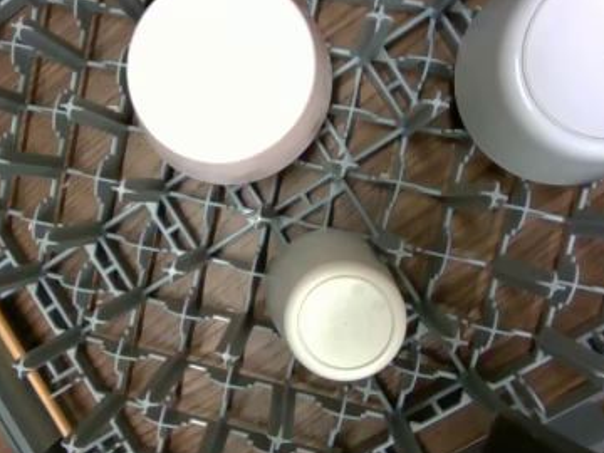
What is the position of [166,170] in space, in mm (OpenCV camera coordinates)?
(-92, -38, 362)

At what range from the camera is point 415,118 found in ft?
1.146

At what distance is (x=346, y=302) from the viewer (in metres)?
0.257

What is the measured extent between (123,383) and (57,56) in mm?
228

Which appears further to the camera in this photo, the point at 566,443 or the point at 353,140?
the point at 353,140

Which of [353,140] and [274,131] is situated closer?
[274,131]

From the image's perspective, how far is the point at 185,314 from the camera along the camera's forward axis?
368 millimetres

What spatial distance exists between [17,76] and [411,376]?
0.340m

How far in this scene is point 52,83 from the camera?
0.365 m

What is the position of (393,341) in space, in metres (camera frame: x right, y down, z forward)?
(0.041, 0.054, 0.261)

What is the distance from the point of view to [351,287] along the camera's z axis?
25.6 centimetres

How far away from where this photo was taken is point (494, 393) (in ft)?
1.087

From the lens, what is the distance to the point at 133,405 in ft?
1.209

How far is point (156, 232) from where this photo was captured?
0.367 meters

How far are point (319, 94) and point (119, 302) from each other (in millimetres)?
191

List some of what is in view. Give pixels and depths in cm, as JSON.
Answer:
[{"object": "small white cup", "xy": [336, 316], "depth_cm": 25.8}, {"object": "pale grey-white bowl", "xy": [598, 62], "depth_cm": 27.0}, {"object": "round white dish", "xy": [227, 74], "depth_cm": 27.6}]

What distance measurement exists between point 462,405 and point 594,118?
0.189 m

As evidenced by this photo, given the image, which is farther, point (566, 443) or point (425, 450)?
point (425, 450)
